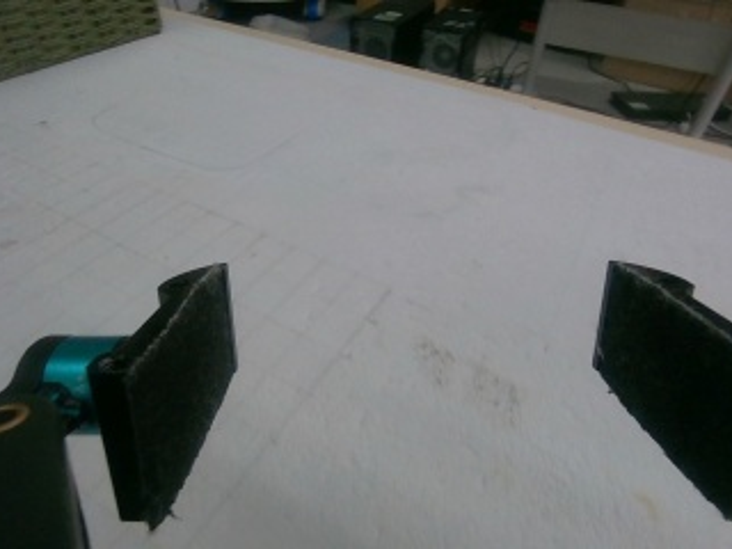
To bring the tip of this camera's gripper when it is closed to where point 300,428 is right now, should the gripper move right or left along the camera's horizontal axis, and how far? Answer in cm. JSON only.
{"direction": "left", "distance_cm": 3.2}

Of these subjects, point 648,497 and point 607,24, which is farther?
point 607,24

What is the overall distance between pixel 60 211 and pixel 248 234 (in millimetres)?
109

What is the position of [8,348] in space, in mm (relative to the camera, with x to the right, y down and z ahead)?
(-149, 31, 205)

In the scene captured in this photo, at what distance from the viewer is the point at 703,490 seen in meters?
0.074

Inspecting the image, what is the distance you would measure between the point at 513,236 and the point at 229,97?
0.857 ft

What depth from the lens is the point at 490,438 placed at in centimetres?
18.6

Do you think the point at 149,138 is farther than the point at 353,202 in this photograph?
Yes

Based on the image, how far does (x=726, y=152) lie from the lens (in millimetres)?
396

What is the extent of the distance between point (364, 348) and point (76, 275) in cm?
14.5

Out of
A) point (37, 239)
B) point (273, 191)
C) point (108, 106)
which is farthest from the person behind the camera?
point (108, 106)

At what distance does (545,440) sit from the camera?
0.186 metres

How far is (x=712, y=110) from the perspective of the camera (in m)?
1.606

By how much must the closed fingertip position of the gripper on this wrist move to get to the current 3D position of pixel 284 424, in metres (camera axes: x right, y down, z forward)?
(-0.039, 0.050, 0.074)

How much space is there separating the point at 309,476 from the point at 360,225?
0.486 feet

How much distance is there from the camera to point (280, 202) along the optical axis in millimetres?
294

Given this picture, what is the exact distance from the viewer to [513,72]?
2233mm

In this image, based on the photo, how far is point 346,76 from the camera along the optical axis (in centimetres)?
45.1

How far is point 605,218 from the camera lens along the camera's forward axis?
11.77 inches

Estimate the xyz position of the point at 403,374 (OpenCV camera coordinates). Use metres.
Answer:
(0.016, 0.041, 0.206)

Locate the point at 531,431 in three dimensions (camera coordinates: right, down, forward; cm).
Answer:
(6.3, 6.0, 18.9)

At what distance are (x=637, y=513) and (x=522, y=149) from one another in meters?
0.259

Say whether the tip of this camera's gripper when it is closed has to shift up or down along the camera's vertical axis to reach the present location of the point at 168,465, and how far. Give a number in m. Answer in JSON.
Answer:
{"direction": "down", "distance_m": 0.021}

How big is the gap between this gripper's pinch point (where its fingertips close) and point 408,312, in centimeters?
12.1

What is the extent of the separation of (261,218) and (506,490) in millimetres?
187

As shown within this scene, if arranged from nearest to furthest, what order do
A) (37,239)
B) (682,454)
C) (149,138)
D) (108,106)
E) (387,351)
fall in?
1. (682,454)
2. (387,351)
3. (37,239)
4. (149,138)
5. (108,106)
